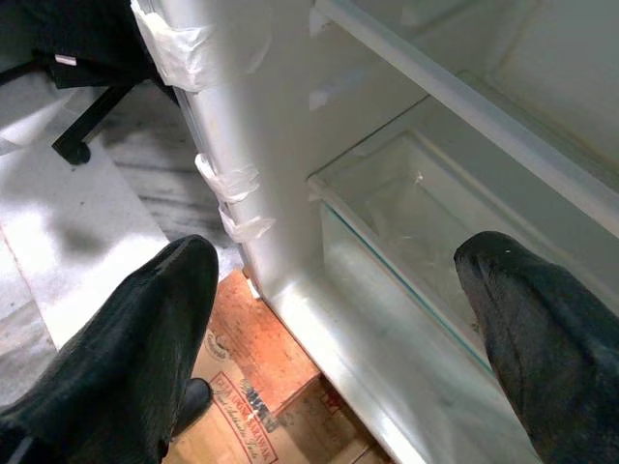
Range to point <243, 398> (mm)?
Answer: Looks like 669mm.
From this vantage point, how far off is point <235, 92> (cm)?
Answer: 22.9cm, roughly.
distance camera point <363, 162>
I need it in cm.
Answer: I'd say 37.8cm.
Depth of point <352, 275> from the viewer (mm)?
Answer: Close to 441mm.
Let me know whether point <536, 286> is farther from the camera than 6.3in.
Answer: No.
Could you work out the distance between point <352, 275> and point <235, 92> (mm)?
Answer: About 267mm.
